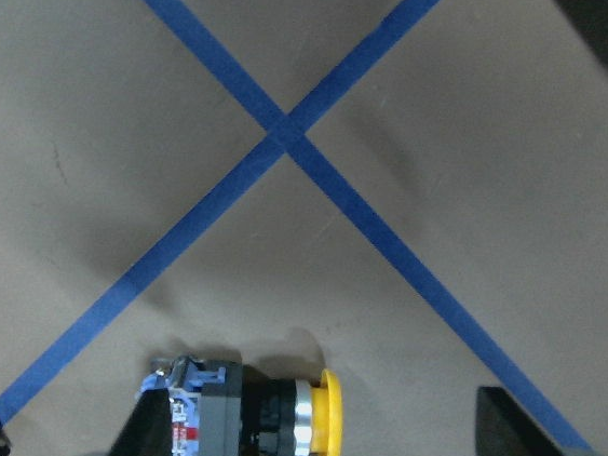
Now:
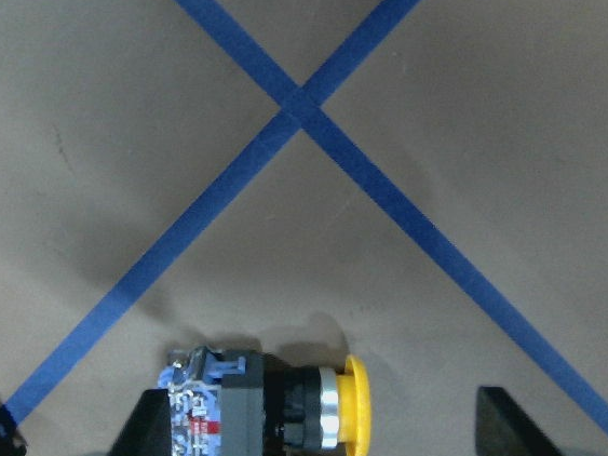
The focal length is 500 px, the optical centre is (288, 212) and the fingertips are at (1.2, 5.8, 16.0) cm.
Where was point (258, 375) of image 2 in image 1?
[237, 385]
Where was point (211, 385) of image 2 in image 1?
[191, 392]
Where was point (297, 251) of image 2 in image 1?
[279, 267]
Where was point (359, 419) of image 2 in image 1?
[331, 430]
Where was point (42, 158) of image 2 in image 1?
[40, 171]
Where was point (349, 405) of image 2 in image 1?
[322, 417]
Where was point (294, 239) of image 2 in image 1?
[277, 256]
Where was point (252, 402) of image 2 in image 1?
[230, 410]
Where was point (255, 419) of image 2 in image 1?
[232, 427]
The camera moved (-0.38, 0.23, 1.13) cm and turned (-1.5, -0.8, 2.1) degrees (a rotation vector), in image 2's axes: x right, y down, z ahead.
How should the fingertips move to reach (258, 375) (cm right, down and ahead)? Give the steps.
In image 1: (237, 385)
Lens distortion: small
With the camera's turn undone = (237, 385) rotated by (1.5, 0.8, -2.1) degrees = (251, 372)
Disparity in x = 251 - 258 = -7 px, too small to triangulate
Estimated depth ~ 18.1 cm
Right of the camera = (x - centre x) * depth / focal length = (258 - 288) * 18.1 / 500 = -1.1 cm
Down from the camera = (y - centre y) * depth / focal length = (375 - 212) * 18.1 / 500 = 5.9 cm
Offset = (right, down, depth) - fingertips = (-1.1, 5.9, 18.1) - (1.2, 5.8, 16.0) = (-2.3, 0.1, 2.1) cm
Is that point where the fingertips would close? no
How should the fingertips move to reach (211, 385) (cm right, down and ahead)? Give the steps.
In image 1: (191, 392)
Lens distortion: small
With the camera's turn undone = (191, 392) rotated by (1.5, 0.8, -2.1) degrees = (205, 380)
Disparity in x = 205 - 211 = -6 px, too small to triangulate
Estimated depth ~ 17.4 cm
Right of the camera = (x - centre x) * depth / focal length = (211 - 288) * 17.4 / 500 = -2.7 cm
Down from the camera = (y - centre y) * depth / focal length = (385 - 212) * 17.4 / 500 = 6.0 cm
Offset = (right, down, depth) - fingertips = (-2.7, 6.0, 17.4) - (1.2, 5.8, 16.0) = (-3.9, 0.2, 1.4) cm
Is that point where the fingertips would close? maybe
